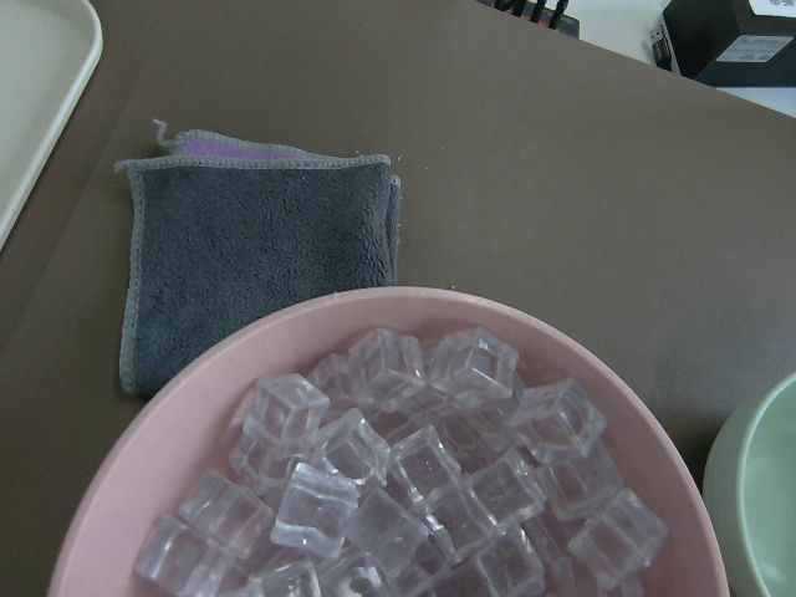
Do you know how wide the ice @ column 319, row 503 is?
approx. 2.5 centimetres

please estimate depth for the pink bowl @ column 169, row 444
approx. 18.5 centimetres

The black box @ column 725, row 46 and the grey cloth @ column 241, row 239: which one is nearer to the camera?
the grey cloth

